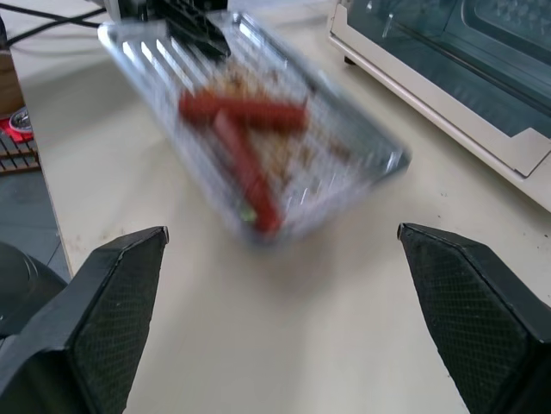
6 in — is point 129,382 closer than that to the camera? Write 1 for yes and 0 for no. 1
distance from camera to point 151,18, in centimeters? Approx. 26.5 cm
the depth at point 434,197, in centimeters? Approx. 27.7 cm
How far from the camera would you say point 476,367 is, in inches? Approx. 2.6 in
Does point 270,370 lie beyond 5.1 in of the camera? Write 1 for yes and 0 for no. 1
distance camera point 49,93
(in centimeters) Approx. 31.5 cm
